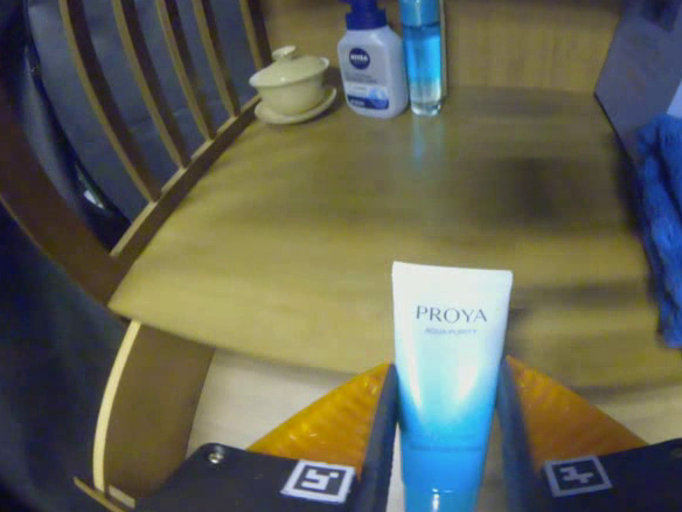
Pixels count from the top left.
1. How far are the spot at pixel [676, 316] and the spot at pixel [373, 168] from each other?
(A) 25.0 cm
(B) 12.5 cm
(A)
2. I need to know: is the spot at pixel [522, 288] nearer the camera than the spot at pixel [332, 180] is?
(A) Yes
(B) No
(A)
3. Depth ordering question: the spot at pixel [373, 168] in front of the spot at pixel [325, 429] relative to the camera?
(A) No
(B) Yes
(A)
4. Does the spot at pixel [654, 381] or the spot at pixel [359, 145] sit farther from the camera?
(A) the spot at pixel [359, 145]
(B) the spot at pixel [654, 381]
(A)
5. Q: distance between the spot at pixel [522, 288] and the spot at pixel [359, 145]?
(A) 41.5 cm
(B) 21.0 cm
(B)
